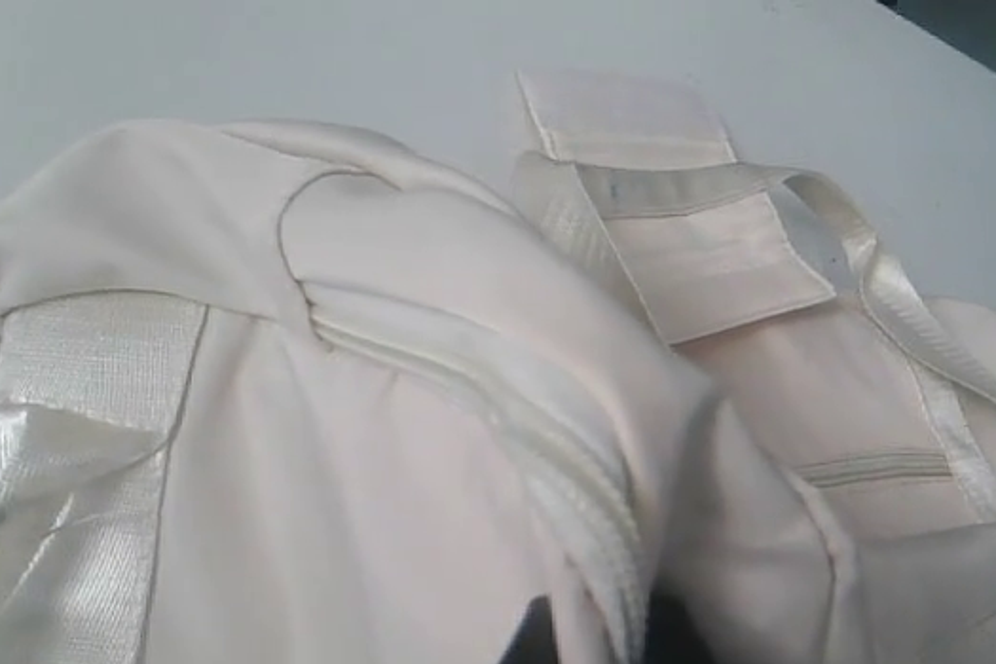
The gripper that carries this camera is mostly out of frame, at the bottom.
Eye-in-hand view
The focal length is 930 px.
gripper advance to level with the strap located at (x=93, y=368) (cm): 9.5
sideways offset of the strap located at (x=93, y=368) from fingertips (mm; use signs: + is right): -110
